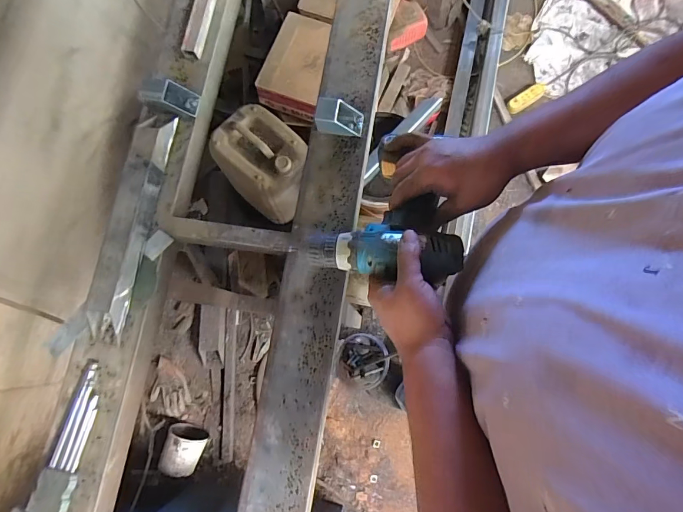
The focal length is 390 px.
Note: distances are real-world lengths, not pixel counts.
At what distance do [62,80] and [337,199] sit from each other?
3.193 feet

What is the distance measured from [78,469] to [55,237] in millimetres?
798

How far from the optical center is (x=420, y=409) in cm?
36.6

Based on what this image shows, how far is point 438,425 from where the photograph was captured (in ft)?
1.165

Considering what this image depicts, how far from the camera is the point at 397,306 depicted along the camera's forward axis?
395 millimetres

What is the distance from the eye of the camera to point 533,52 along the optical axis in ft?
5.032

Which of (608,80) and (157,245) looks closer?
(608,80)

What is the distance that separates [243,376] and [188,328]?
0.261 metres

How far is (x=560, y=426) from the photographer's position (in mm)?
200

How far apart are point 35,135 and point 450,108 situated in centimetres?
135.8

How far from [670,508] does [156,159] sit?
2.252 ft

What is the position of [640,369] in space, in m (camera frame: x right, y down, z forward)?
(0.141, 0.053, 0.172)

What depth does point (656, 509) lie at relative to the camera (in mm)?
148

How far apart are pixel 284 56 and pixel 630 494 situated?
4.024 ft

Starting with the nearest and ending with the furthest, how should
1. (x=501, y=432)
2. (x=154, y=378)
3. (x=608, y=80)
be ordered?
1. (x=501, y=432)
2. (x=608, y=80)
3. (x=154, y=378)

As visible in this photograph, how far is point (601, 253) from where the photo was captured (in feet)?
0.790

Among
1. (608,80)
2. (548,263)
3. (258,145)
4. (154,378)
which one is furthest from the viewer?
(154,378)

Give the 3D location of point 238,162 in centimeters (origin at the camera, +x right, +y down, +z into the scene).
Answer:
(-28.9, -26.7, 112.0)

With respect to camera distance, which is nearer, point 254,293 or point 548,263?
point 548,263

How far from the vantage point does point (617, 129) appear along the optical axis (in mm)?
297

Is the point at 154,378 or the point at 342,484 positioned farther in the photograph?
the point at 154,378

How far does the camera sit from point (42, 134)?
42.38 inches

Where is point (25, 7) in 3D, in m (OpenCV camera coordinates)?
(-0.750, -0.595, 0.977)
